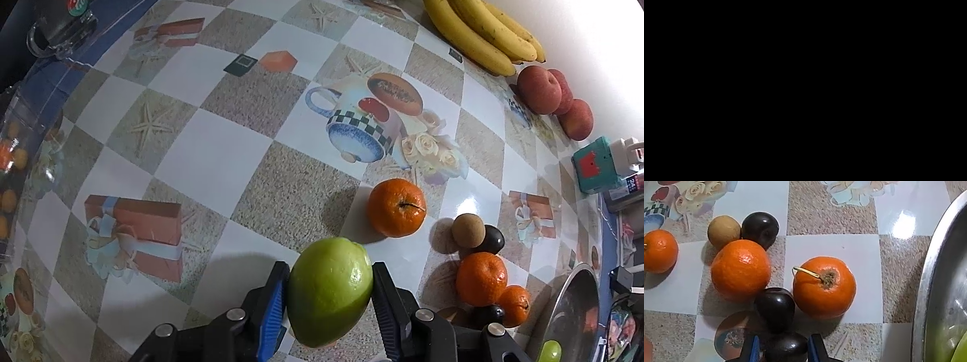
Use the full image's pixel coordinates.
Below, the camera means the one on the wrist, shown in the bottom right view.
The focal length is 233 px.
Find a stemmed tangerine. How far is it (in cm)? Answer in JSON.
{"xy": [824, 292], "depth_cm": 12.0}
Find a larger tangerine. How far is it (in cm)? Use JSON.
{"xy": [740, 269], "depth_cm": 13.2}
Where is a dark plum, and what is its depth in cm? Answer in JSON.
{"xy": [784, 350], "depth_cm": 12.5}
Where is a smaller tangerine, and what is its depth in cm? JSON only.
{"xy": [658, 251], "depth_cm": 16.4}
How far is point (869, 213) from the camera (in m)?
0.156
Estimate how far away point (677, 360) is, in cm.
16.3
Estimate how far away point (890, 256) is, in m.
0.145
